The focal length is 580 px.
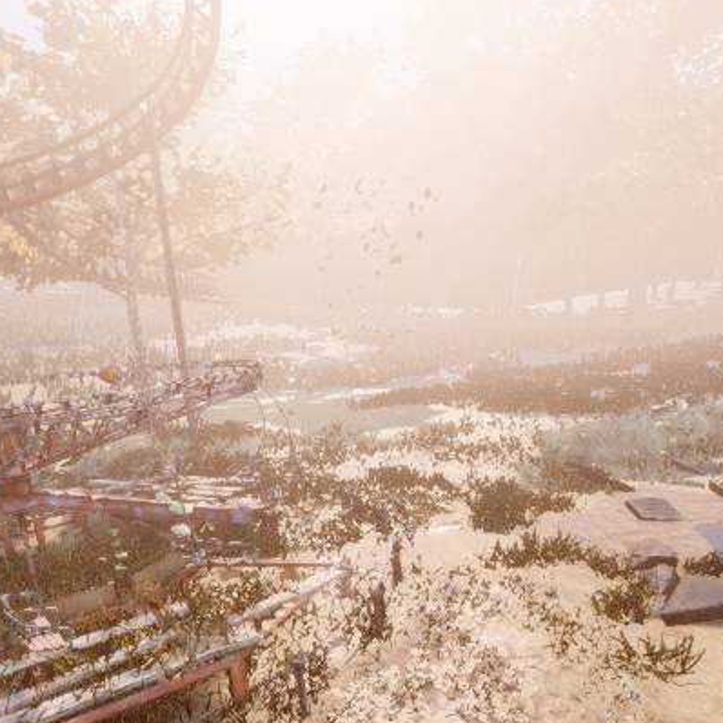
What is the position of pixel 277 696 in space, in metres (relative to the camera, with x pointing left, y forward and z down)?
(1.07, 6.80, 4.28)

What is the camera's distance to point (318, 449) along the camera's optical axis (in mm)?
20549

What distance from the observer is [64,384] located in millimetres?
33444

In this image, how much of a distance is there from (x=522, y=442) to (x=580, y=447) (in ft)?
7.51

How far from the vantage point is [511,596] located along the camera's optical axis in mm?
9123

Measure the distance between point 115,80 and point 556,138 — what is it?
43.9 m

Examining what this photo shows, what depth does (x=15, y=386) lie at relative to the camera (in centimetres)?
3545

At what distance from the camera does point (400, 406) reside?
27458 mm

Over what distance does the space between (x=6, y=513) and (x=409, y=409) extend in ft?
60.7

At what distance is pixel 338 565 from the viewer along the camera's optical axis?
931cm

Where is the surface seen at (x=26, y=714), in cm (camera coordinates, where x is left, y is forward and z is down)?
(364, 561, 383)

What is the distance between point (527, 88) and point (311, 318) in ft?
97.9

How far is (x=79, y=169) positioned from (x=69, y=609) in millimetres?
17122

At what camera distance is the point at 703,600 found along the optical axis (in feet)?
28.5

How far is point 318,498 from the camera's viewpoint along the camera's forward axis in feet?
49.1

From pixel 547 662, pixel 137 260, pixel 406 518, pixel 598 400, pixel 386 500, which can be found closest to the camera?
pixel 547 662

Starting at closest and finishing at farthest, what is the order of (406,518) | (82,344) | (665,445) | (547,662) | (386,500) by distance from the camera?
(547,662) < (406,518) < (386,500) < (665,445) < (82,344)

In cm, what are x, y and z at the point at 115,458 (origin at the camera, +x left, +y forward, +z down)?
(960, 2181, 385)

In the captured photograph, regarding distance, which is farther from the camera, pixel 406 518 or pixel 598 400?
pixel 598 400

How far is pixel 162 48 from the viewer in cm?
2888

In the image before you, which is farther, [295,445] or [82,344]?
[82,344]

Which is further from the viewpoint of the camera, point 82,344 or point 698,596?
point 82,344

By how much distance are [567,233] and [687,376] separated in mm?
36889
